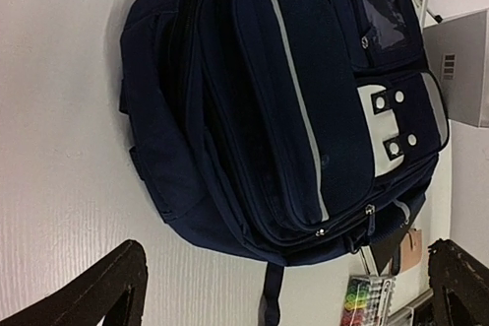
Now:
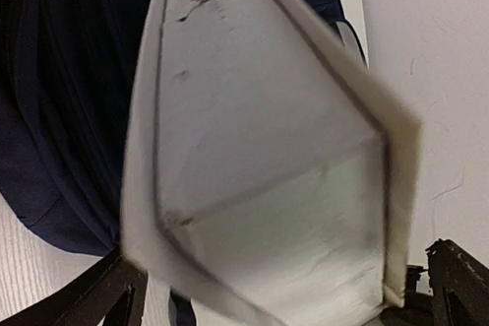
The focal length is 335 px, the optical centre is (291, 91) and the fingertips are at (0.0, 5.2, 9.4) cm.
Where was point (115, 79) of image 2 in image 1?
[254, 117]
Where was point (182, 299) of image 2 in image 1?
[271, 296]
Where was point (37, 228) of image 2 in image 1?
[176, 222]
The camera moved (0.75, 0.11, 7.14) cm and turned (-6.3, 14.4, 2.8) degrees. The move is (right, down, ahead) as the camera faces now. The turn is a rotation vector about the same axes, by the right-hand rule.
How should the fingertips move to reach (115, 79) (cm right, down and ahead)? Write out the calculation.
Match in image 1: (254, 117)
Lens distortion: too large to triangulate
Depth ≈ 16.9 cm
Right of the camera ≈ -9.8 cm
Down from the camera ≈ -0.7 cm
Offset = (right, down, depth) - fingertips = (-9.8, -0.7, 16.9) - (0.0, 5.2, 9.4) = (-9.8, -5.9, 7.5) cm
Between the fingers? no
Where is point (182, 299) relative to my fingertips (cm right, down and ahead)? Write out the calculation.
Match in image 1: (271, 296)
Lens distortion: too large to triangulate
Depth ≈ 26.1 cm
Right of the camera ≈ -10.2 cm
Down from the camera ≈ 19.5 cm
Offset = (right, down, depth) - fingertips = (-10.2, 19.5, 26.1) - (0.0, 5.2, 9.4) = (-10.2, 14.3, 16.7) cm
Between the fingers? no
